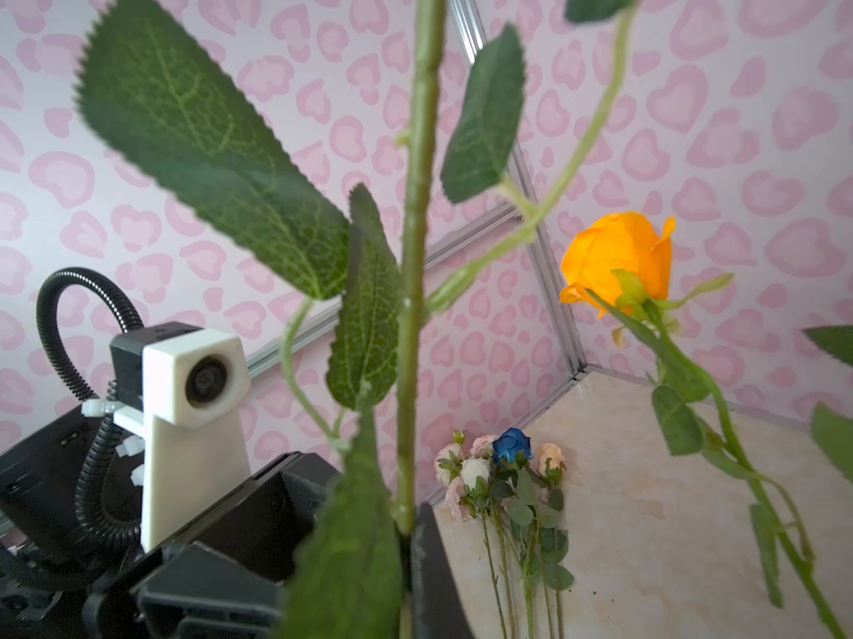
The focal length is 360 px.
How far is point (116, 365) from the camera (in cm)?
14.3
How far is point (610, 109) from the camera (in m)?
0.551
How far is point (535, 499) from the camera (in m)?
0.549
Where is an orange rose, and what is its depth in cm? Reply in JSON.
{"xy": [620, 243], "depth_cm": 21.7}
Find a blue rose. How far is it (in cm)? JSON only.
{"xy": [513, 442], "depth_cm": 60.6}
